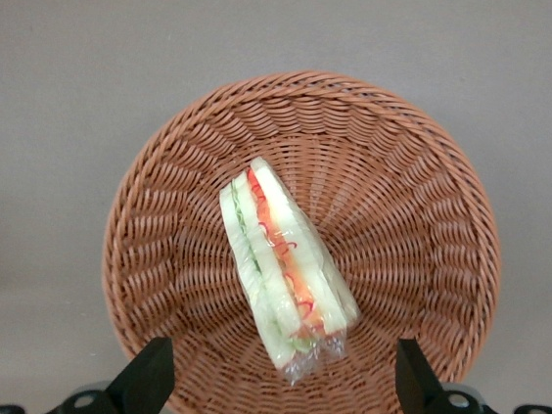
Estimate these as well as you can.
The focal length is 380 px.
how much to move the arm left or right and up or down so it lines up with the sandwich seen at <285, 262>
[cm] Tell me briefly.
0.6 cm to the left and 1.7 cm up, roughly.
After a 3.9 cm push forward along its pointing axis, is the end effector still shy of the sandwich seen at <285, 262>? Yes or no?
Yes
